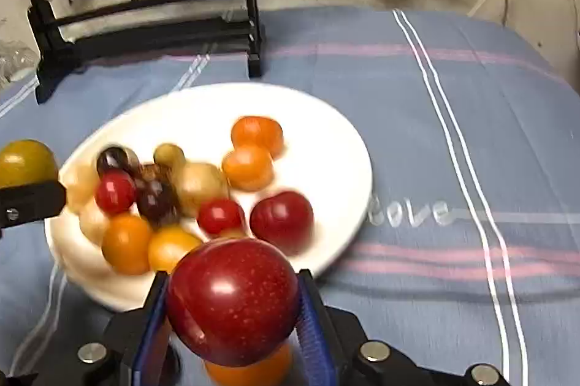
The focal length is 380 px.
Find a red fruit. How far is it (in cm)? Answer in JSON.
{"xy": [233, 302], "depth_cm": 9.0}
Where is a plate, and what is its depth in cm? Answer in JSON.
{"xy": [302, 111], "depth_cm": 33.5}
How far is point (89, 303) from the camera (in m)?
0.239
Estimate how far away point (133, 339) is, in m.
0.080
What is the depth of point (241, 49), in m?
0.544
